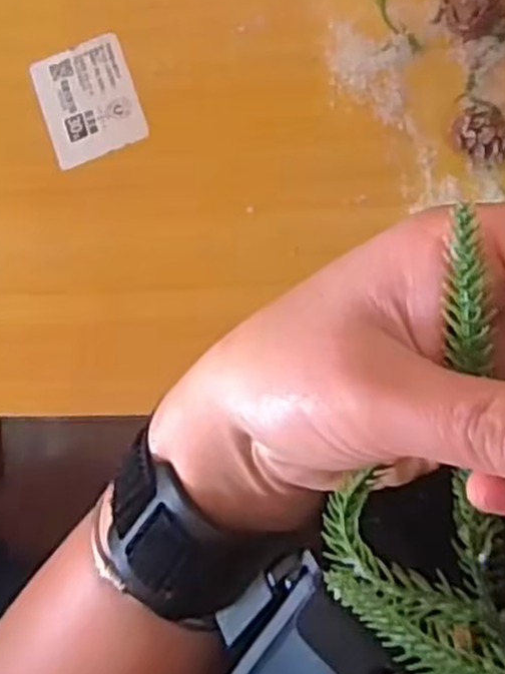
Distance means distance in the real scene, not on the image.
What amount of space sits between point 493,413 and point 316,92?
0.754 ft

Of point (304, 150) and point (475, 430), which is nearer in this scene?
point (475, 430)

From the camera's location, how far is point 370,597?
189 millimetres

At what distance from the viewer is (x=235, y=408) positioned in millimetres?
207

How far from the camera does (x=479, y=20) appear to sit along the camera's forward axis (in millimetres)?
314

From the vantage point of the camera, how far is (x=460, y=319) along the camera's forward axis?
18.0 centimetres

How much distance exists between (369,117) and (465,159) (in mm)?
48

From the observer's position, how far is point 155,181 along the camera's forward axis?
1.209 ft

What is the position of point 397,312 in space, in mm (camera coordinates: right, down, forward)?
(35, -7, 187)

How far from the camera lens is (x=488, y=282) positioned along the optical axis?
0.582 feet

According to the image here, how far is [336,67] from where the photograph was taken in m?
0.35

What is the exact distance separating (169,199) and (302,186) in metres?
0.06

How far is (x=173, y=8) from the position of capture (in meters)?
0.36

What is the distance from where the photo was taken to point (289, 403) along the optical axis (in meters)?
0.19

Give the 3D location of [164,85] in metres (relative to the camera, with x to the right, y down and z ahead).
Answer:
(-0.043, -0.125, 0.365)

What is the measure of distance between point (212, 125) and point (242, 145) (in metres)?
0.02

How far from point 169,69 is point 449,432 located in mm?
262

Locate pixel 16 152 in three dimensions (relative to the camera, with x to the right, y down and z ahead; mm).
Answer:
(-118, -94, 378)

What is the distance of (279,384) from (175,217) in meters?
0.19

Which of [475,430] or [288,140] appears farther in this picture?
[288,140]

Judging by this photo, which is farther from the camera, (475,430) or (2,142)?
(2,142)
